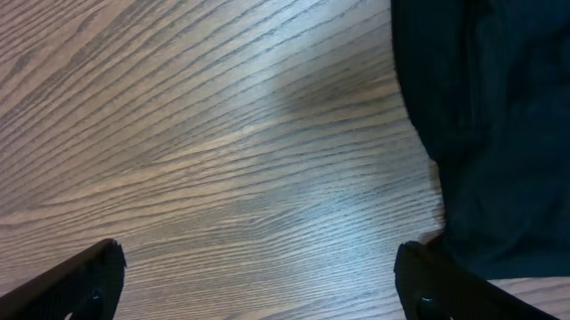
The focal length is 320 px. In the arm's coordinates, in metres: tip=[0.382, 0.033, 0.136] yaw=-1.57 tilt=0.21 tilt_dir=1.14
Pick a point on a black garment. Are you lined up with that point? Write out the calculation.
Black garment: at (485, 15)
Where the gripper would land: (298, 122)
Gap right in the image ≈ 0.089 m
Gap up in the image ≈ 0.070 m
Image right, in the arm's axes = (cos(yaw), sin(yaw)) = (cos(-1.57), sin(-1.57)) = (0.001, -1.000)
Image up, in the arm's axes = (-sin(yaw), cos(yaw)) = (1.000, 0.001)
Move = gap right × image right + gap up × image up = 0.089 × (0.001, -1.000) + 0.070 × (1.000, 0.001) = (0.070, -0.089) m
Goal = tip + move = (0.382, 0.033) + (0.070, -0.089) = (0.452, -0.056) m
Distance to move = √(0.070² + (-0.089)²) = 0.113 m
Lined up (within 0.02 m)? 0.113 ≥ 0.02, so no
